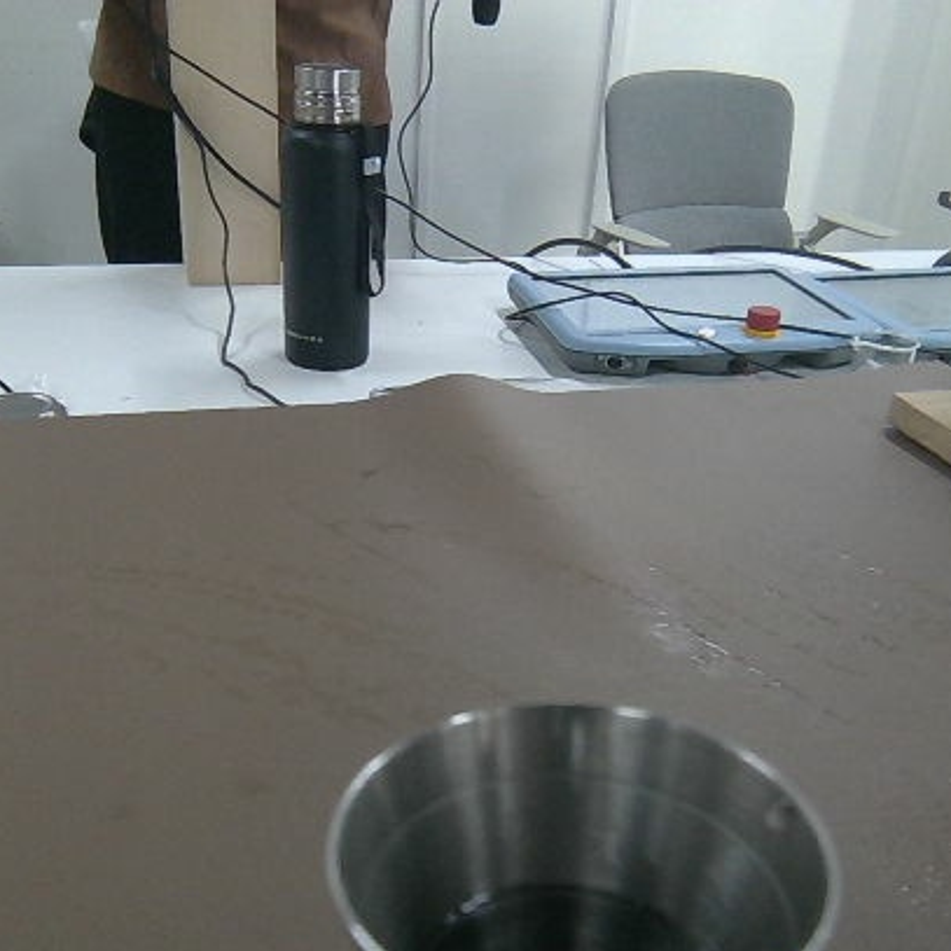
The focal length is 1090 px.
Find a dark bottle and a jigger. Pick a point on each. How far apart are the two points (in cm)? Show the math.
Dark bottle: at (325, 220), depth ≈ 83.2 cm
Jigger: at (585, 893), depth ≈ 20.3 cm
Gap across the image ≈ 35.0 cm
Depth gap = 83.2 − 20.3 = 62.9 cm
Straight-line distance = √(gap across the image² + depth gap²) = √(35.0² + 62.9²) = 72.0 cm
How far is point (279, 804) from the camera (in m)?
0.291
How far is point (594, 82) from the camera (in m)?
2.422
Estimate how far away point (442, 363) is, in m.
0.922
